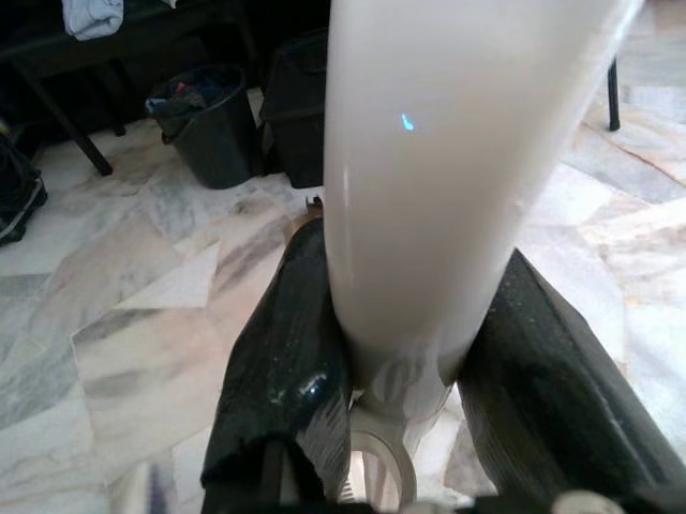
Input: So how far away from us is the spot at column 153, row 436 in this picture? Reply in plain English.
Output: Roughly 85.8 centimeters from the viewpoint.
Input: How far away from the viewer does the dustpan handle at column 450, row 161 sit? Reply in plain English.
Output: About 7.6 centimeters.
Input: how far apart the dustpan handle at column 450, row 161 and the spot at column 76, row 382
Reply in plain English.
Output: That's roughly 113.3 centimeters.
Input: Guess how far the spot at column 638, row 151 is from the lens. Reply in plain English.
Output: Maybe 110.4 centimeters.
Input: The spot at column 76, row 382 and the spot at column 487, row 86: which of them is farther from the lens? Reply in plain English.
Output: My answer is the spot at column 76, row 382.
Input: More than 200 centimeters between the camera and the spot at column 69, row 315?
Output: Nope.
Input: Determine whether the spot at column 131, row 402 or the spot at column 139, row 308 is closer to the camera. Reply in plain English.
Output: That would be the spot at column 131, row 402.
